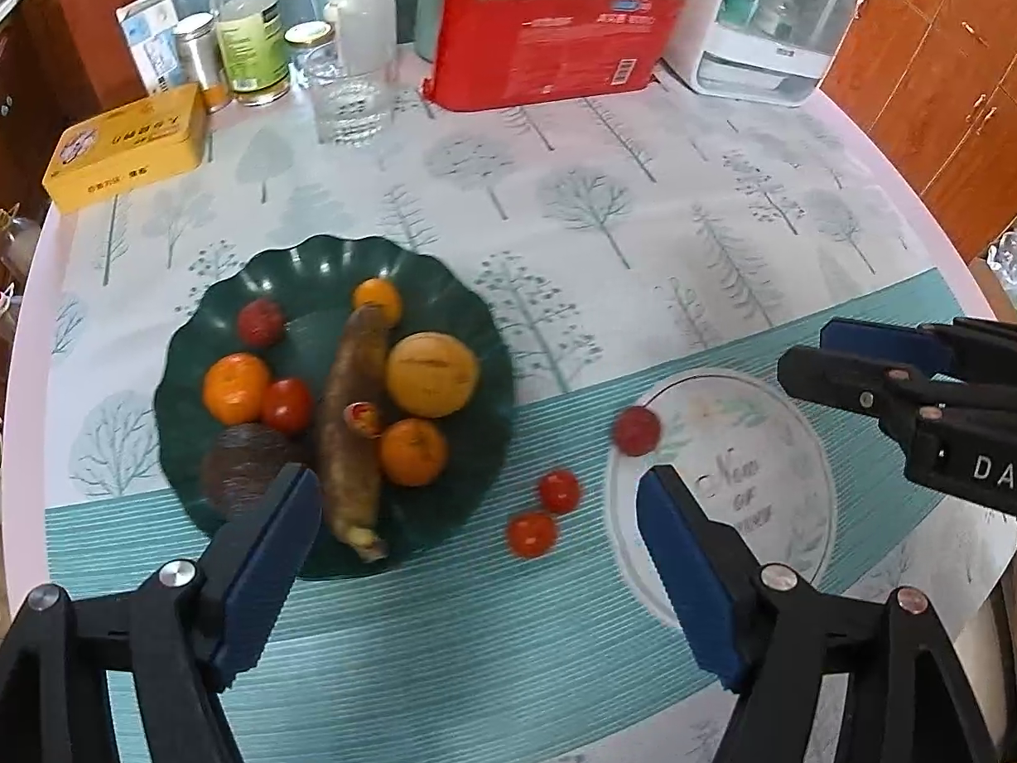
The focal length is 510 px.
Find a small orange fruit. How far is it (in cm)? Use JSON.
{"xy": [413, 446], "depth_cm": 28.5}
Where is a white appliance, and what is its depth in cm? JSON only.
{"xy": [772, 1], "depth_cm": 44.5}
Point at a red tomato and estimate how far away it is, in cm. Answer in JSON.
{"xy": [532, 532], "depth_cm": 27.9}
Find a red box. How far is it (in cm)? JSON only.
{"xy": [527, 50], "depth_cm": 43.7}
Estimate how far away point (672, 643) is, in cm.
26.6
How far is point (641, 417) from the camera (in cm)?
31.5
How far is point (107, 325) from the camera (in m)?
0.347
